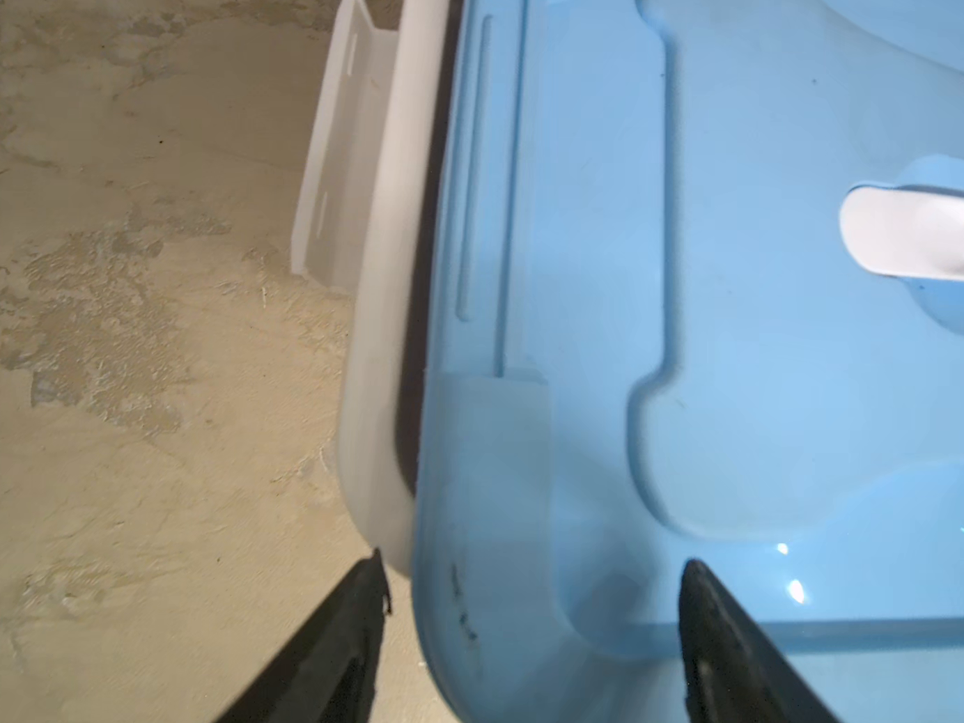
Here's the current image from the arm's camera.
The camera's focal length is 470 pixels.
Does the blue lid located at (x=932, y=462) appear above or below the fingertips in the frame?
above

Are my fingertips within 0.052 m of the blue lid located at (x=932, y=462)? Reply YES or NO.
NO

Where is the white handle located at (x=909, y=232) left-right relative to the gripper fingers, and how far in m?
0.122 m to the right

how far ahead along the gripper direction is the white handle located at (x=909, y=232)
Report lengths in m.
0.082 m

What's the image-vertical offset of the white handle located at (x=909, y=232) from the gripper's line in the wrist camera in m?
0.045 m up

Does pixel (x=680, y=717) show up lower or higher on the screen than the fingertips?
lower

